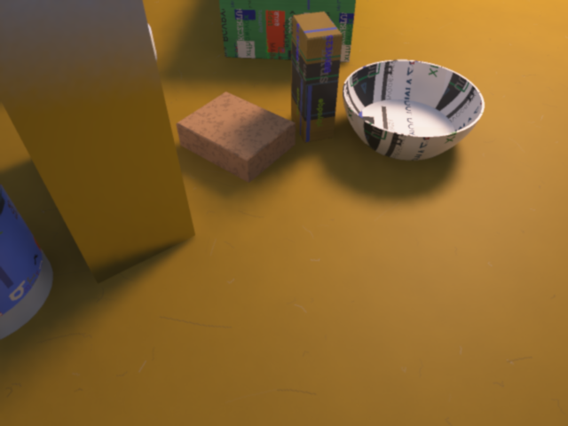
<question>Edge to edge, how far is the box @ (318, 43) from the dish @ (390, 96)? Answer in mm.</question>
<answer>around 6 millimeters</answer>
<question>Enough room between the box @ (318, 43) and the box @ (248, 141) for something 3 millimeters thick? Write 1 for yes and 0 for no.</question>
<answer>1</answer>
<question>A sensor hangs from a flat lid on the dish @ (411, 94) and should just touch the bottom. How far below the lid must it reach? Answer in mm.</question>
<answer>around 27 millimeters</answer>
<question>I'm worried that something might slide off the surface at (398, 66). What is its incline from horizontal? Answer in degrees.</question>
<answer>around 81°</answer>
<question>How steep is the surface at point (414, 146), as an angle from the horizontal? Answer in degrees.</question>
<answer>around 71°</answer>
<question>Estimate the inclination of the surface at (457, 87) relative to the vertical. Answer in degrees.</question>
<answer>around 16°</answer>
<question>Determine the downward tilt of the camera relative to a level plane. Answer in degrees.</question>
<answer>around 47°</answer>
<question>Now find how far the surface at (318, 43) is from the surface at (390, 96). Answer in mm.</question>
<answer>around 106 millimeters</answer>
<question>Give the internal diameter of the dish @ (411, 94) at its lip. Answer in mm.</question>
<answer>around 94 millimeters</answer>
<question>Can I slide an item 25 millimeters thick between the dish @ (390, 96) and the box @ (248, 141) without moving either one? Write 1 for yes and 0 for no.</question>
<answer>1</answer>
